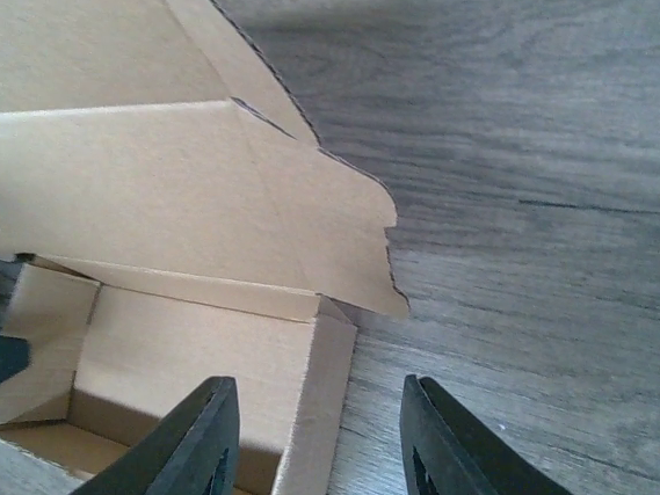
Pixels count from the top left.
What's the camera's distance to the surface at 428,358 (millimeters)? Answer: 213 millimeters
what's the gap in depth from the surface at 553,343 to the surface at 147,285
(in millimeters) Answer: 54 millimeters
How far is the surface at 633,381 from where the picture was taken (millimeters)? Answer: 184 millimeters
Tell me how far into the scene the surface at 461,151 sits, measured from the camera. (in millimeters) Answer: 233 millimeters
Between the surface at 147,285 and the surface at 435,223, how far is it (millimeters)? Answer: 160 millimeters
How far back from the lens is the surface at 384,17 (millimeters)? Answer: 271 millimeters
